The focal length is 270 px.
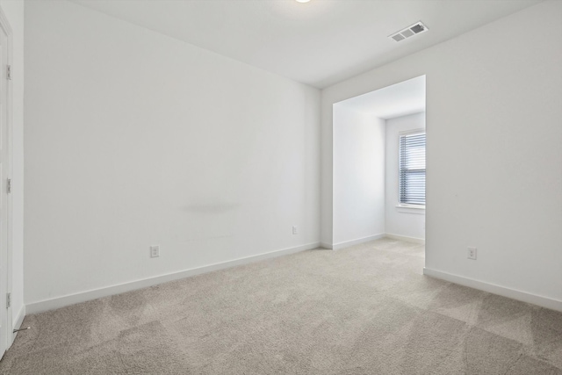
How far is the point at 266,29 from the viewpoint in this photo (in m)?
2.77

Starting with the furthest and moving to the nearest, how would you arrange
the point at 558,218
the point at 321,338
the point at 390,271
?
1. the point at 390,271
2. the point at 558,218
3. the point at 321,338

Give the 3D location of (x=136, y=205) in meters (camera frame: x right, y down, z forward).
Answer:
(-1.46, 0.19, 2.71)

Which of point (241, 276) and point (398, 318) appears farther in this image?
point (241, 276)

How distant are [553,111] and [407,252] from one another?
254cm

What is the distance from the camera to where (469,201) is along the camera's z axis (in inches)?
111

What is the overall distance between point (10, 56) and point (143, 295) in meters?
2.12

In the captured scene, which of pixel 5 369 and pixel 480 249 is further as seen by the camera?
pixel 480 249

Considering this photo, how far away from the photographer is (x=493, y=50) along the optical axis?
8.64ft

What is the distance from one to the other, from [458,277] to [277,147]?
2.72 metres

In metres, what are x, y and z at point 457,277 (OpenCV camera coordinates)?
(1.92, 0.98, 2.89)

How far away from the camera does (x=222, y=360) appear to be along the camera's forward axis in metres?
1.63

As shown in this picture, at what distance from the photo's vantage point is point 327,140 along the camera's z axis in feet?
14.5

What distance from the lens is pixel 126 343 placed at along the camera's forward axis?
179cm

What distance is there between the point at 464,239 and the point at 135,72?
3843mm

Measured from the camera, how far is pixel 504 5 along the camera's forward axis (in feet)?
7.86

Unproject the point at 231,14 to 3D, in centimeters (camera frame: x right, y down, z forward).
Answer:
(-47, -164, 253)

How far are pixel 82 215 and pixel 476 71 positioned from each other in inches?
161

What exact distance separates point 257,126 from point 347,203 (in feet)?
6.69

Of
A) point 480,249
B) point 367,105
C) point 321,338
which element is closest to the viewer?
point 321,338

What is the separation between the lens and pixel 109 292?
2.54m

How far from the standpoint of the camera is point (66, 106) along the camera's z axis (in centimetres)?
234
